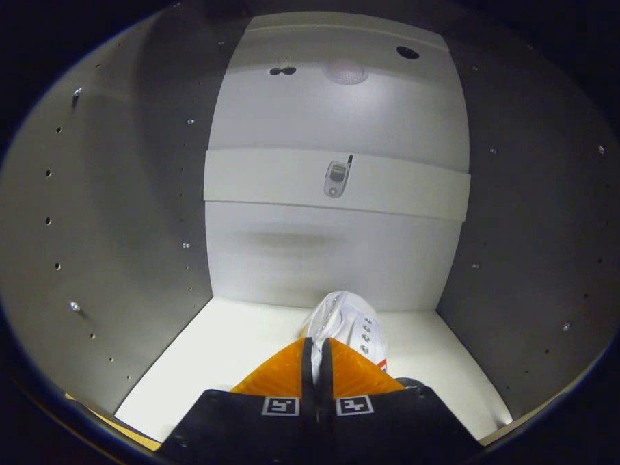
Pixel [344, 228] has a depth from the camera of 26.7 cm.
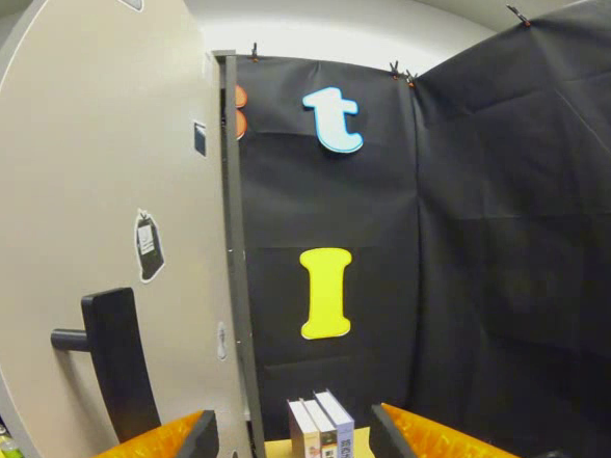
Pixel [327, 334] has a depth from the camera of 97.2 cm.
